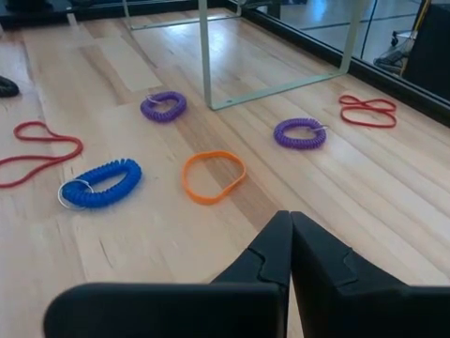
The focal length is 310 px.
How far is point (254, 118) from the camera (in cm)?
34.1
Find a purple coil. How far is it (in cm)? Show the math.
Location: (298, 144)
Opposite edges: (274, 133), (325, 133)
Apparent size = 325 - 274 = 51 px
True size ≈ 5.4 cm
Depth = focal length × true size / apparent size = 310 × 5.4 / 51 = 32.8 cm
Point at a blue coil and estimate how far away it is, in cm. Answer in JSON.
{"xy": [77, 195], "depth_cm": 22.6}
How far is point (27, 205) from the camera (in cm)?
22.8
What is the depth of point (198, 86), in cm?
39.0
